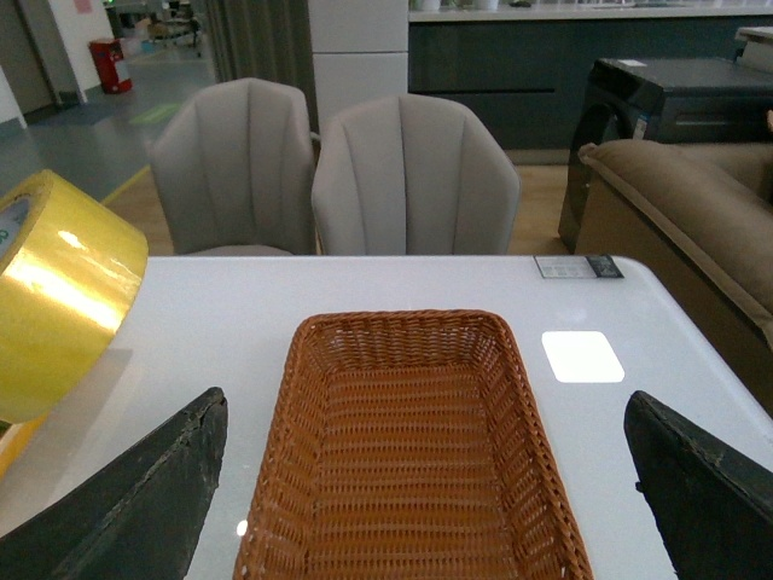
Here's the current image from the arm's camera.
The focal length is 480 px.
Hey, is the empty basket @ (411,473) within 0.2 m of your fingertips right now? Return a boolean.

False

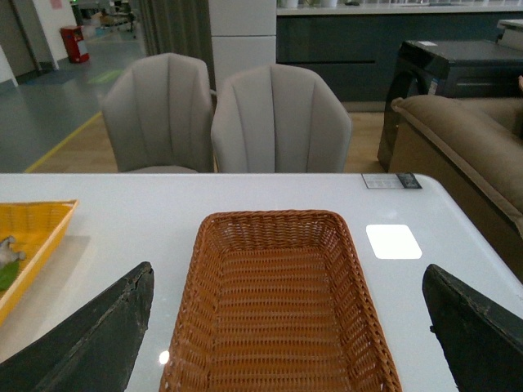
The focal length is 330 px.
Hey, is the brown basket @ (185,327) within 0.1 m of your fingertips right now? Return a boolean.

False

